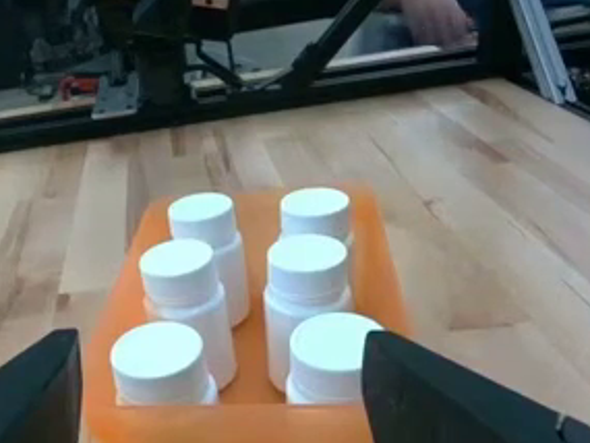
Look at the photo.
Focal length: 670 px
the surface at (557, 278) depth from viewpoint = 40.0 cm.
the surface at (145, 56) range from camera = 66.8 cm.
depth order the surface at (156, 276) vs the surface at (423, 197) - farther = The surface at (423, 197).
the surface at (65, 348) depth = 9.2 cm.
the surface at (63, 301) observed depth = 40.4 cm.
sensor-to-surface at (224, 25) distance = 54.8 cm.
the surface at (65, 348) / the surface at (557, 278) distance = 35.4 cm.
